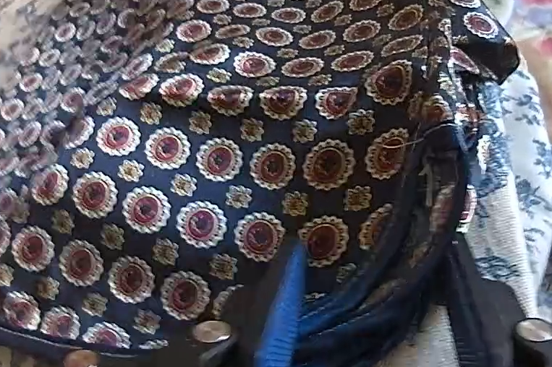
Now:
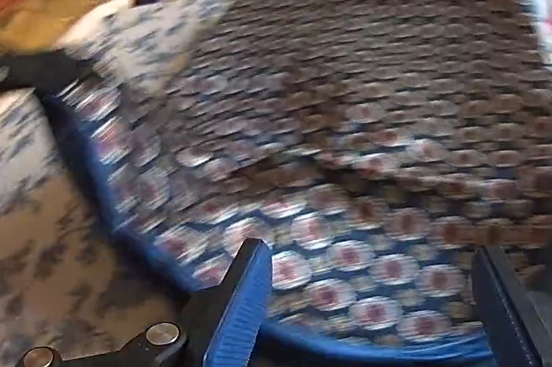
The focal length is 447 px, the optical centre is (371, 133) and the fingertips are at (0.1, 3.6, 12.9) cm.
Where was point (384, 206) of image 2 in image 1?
[190, 138]
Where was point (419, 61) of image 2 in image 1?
out of view
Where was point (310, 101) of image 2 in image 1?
[144, 30]
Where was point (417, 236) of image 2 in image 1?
[229, 175]
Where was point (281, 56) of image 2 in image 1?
out of view
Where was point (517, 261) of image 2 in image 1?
[357, 200]
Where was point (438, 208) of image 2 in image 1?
[259, 135]
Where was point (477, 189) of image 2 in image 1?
[307, 103]
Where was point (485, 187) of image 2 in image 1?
[317, 99]
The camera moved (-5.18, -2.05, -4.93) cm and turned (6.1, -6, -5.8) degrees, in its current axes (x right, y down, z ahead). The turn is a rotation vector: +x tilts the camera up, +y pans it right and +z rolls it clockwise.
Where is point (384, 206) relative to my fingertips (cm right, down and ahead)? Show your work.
Same point in image 1: (190, 138)
Lens distortion: small
With the camera's turn undone = (190, 138) rotated by (-6.1, 6, 5.8) degrees = (240, 169)
Disparity in x = 240 − 384 = -144 px
Pixels from centre = 240 − 371 = -131 px
Depth = (focal length × move right − pixels from centre × move ahead) ÷ disparity = (447 × (-5.18) − (-131) × (-4.93)) ÷ (-144) = (-2315.46 − 645.83) ÷ (-144) = -2961.29 ÷ (-144) = 20.6 cm
Right of the camera = (x − centre x) × depth ÷ focal length = (384 − 371) × 20.6 ÷ 447 = 0.6 cm
Down from the camera = (y − centre y) × depth ÷ focal length = (206 − 133) × 20.6 ÷ 447 = 3.4 cm
Offset = (right, down, depth) − fingertips = (0.6, 3.4, 20.6) − (0.1, 3.6, 12.9) = (0.5, -0.2, 7.7) cm
Between the fingers? no
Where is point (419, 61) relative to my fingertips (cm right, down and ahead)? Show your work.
Same point in image 1: out of view, so can't triangulate
Estimated depth ≈ 29.0 cm
Right of the camera ≈ 3.2 cm
Down from the camera ≈ -4.8 cm
Offset = (right, down, depth) − fingertips = (3.2, -4.8, 29.0) − (0.1, 3.6, 12.9) = (3.1, -8.4, 16.1) cm
Between the fingers? no
